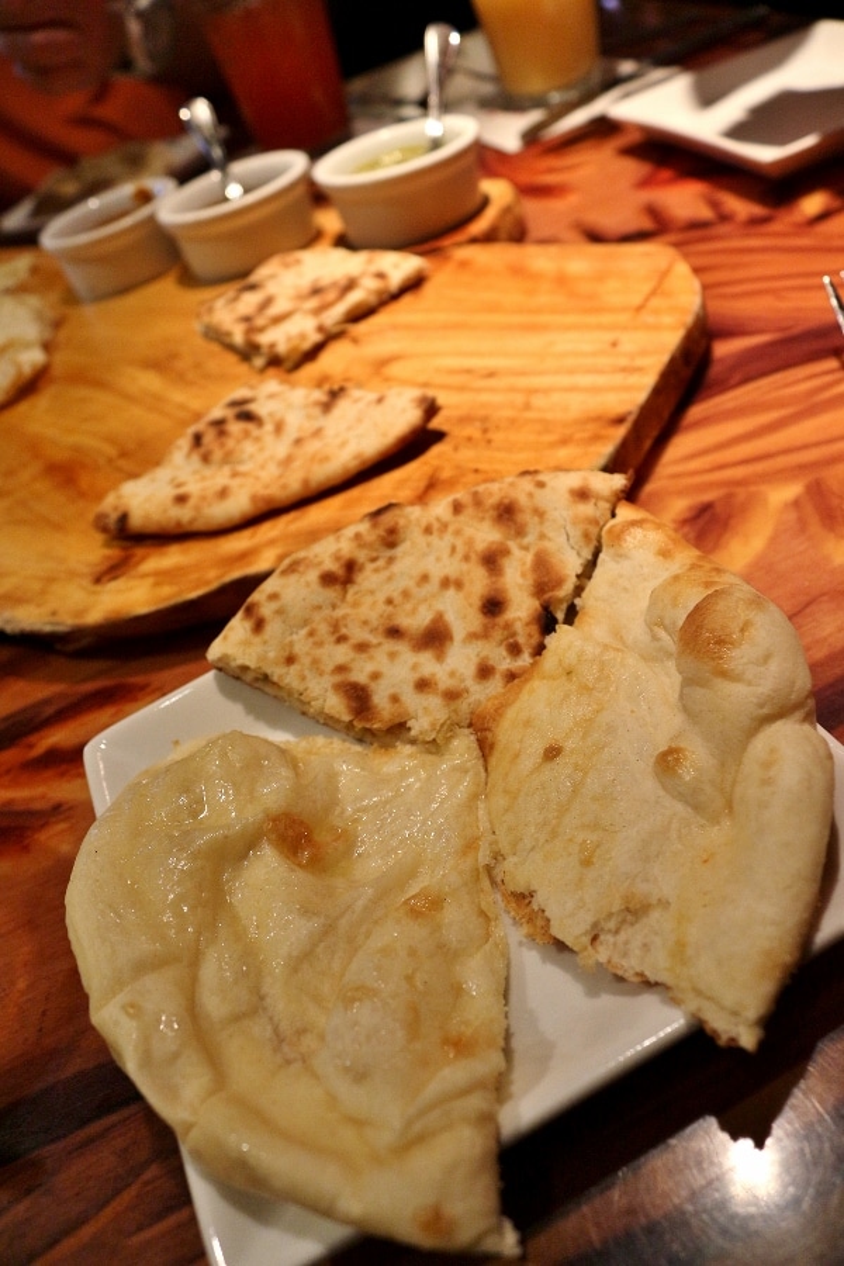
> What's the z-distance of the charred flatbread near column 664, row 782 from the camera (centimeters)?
32.1cm.
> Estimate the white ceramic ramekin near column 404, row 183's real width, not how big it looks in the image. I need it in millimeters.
About 69mm.
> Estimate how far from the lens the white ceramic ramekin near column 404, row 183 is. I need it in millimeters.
It's 559mm away.
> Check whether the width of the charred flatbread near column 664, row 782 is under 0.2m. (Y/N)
Y.
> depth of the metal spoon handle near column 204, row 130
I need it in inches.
Roughly 25.4in from the viewpoint.
